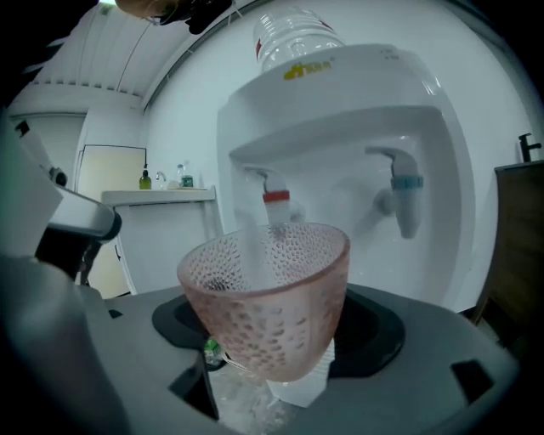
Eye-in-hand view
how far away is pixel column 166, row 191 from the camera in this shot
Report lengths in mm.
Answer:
458 mm.
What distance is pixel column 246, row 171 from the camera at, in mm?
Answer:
166 mm.
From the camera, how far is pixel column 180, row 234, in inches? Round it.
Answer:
21 in.
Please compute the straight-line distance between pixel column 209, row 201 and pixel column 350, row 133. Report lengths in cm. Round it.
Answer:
65 cm.
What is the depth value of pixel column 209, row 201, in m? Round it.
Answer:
0.61 m.
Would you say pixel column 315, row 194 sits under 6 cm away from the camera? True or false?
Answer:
False.
